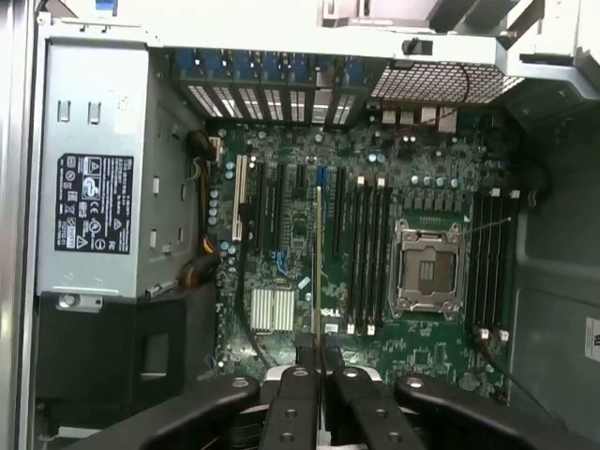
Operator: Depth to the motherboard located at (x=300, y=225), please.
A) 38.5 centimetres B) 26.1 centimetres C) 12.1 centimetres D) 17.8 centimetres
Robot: A
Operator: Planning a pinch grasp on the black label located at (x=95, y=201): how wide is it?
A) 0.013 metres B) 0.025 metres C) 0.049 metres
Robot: C
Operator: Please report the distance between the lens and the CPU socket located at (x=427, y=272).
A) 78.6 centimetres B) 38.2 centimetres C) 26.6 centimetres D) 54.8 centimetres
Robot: B
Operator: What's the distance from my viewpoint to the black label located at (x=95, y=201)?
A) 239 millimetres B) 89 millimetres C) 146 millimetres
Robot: A
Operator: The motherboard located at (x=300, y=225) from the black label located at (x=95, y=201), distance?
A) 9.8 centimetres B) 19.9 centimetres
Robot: B
